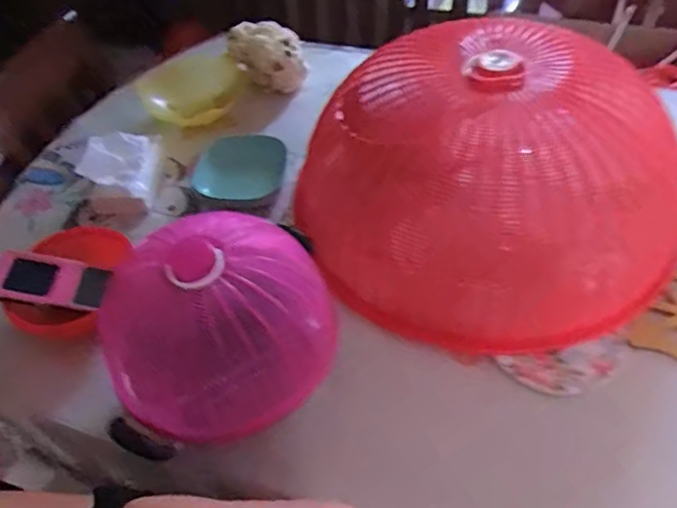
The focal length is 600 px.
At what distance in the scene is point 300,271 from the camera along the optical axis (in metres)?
0.664

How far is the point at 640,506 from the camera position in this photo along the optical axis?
0.622 metres

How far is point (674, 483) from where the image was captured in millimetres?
620

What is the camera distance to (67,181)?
3.346 ft

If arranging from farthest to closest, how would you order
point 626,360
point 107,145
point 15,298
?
point 107,145 → point 15,298 → point 626,360

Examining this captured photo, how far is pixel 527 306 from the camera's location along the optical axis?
0.767m

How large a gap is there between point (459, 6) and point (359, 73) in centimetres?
88.8

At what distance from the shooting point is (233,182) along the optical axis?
98.2 cm

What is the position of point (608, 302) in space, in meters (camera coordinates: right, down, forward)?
(0.353, 0.064, 0.780)

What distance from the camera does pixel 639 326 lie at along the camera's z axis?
0.754m

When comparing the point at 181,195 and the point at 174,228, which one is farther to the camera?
the point at 181,195

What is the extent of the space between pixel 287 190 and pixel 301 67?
0.335 metres

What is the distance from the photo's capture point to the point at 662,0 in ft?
4.658

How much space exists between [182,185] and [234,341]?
403 mm

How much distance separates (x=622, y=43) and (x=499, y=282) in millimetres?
940

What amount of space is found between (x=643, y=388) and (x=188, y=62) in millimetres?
917

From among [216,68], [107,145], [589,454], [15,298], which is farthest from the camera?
[216,68]

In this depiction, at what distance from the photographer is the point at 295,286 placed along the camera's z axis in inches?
26.15

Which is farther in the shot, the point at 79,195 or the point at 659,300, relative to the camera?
the point at 79,195

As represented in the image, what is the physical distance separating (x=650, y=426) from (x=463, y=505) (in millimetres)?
224

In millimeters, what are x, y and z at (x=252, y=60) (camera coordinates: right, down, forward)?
(-155, -348, 1087)

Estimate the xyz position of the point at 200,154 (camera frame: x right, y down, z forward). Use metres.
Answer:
(-0.245, -0.176, 1.069)

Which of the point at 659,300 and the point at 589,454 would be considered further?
the point at 659,300
